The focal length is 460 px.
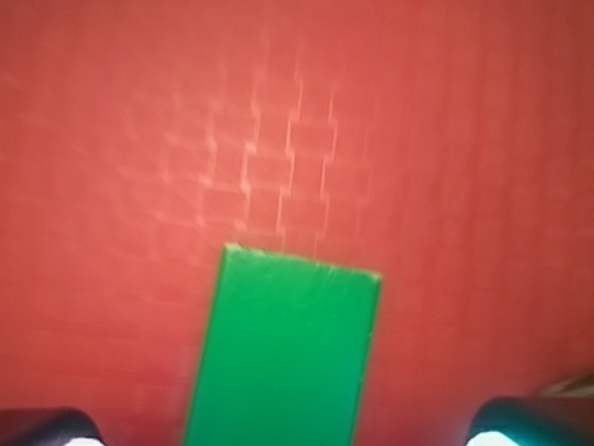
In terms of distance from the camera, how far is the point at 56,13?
112mm

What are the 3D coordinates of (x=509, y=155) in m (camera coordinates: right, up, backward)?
(0.053, 0.017, -0.119)

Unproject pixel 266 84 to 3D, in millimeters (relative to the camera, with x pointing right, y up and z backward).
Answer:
(-7, 34, -115)

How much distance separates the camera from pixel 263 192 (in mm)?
111

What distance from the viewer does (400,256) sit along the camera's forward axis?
0.111 metres

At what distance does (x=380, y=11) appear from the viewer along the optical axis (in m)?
0.122

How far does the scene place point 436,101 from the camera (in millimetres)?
119

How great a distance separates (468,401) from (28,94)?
0.421 feet

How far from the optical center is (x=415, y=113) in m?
0.118

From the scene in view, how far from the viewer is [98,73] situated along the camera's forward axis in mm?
111

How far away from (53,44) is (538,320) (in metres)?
0.137

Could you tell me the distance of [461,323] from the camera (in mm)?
110

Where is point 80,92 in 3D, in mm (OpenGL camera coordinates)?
(-52, 31, -110)

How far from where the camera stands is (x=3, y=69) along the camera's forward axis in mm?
108

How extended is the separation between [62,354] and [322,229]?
67mm

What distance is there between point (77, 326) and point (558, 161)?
0.411 ft

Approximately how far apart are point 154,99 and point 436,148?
7.0 centimetres

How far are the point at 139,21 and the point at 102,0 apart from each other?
0.011 m
